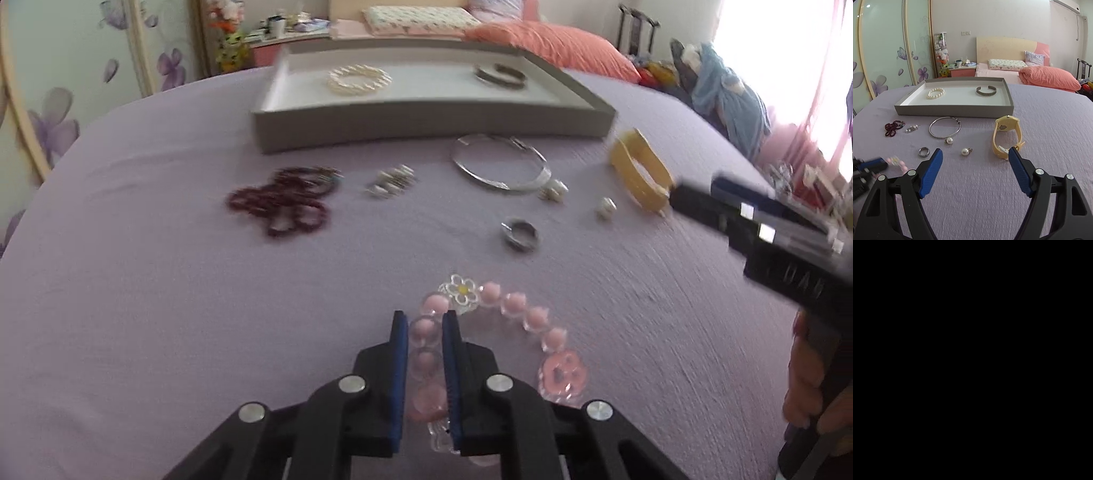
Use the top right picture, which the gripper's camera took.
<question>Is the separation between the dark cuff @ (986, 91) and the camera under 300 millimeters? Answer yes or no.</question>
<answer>no</answer>
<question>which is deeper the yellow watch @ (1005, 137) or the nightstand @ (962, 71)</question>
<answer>the nightstand</answer>
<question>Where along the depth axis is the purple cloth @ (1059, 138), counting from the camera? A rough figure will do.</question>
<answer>195 millimeters</answer>
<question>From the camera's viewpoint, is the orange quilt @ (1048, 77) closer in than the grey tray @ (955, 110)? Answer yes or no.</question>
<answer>no</answer>
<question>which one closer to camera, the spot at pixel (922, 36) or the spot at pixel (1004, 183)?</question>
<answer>the spot at pixel (1004, 183)</answer>
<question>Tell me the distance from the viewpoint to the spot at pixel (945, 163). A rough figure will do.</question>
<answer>175 millimeters</answer>
